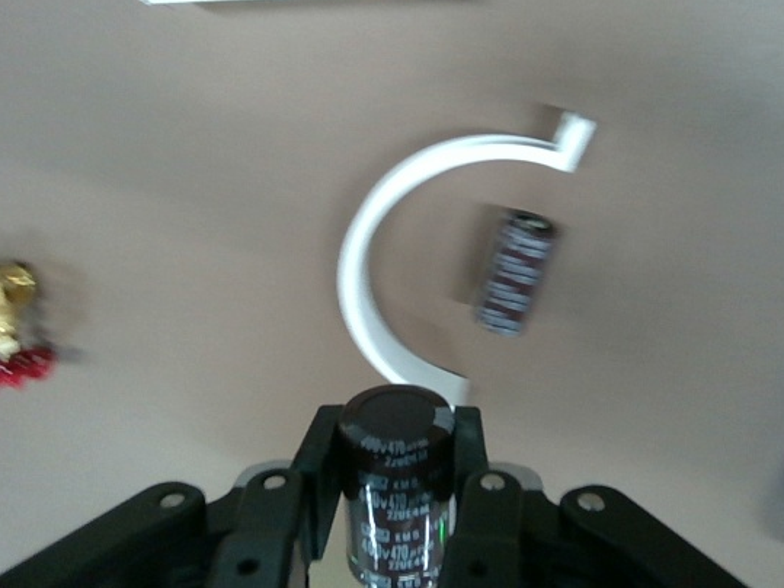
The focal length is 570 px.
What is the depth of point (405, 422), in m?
0.141
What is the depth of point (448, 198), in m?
0.302
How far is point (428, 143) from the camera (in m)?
0.290
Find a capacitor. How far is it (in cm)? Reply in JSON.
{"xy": [525, 237], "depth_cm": 27.6}
